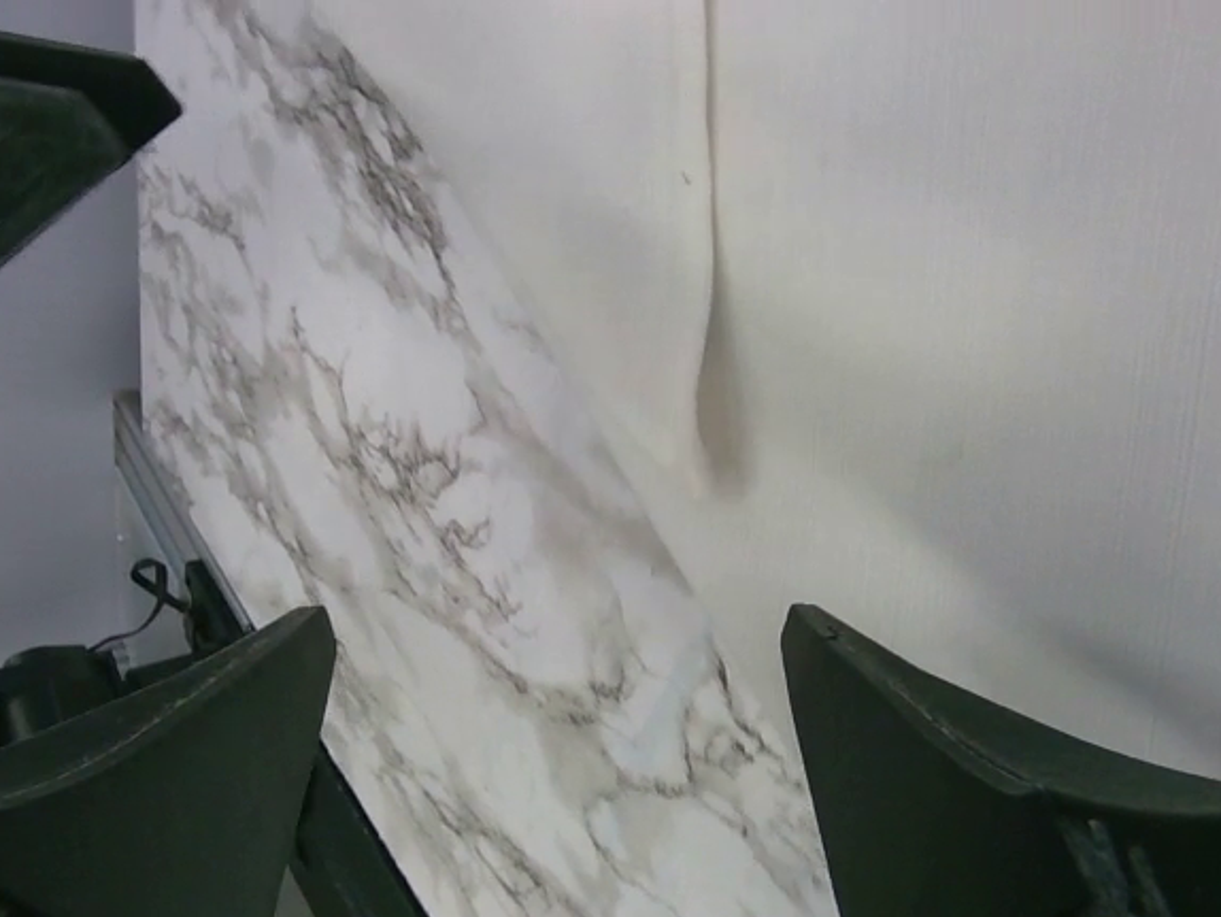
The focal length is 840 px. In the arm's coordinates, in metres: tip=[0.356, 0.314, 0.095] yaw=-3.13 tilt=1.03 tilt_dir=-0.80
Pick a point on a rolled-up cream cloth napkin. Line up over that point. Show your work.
Rolled-up cream cloth napkin: at (968, 430)
Spot straight below the gripper: (801, 555)
Error right in the image: about 0.038 m
Error up in the image: about 0.032 m
Image right, in the arm's axes = (cos(yaw), sin(yaw)) = (cos(-3.13), sin(-3.13)) = (-1.000, -0.012)
Image up, in the arm's axes = (-sin(yaw), cos(yaw)) = (0.012, -1.000)
Move = error right * image right + error up * image up = 0.038 * (-1.000, -0.012) + 0.032 * (0.012, -1.000) = (-0.038, -0.032) m
Goal = tip + move = (0.356, 0.314) + (-0.038, -0.032) = (0.318, 0.282) m
Length of the move = sqrt((-0.038)^2 + (-0.032)^2) = 0.050 m
Lined up before moving (within 0.02 m)? 0.050 >= 0.02, so no
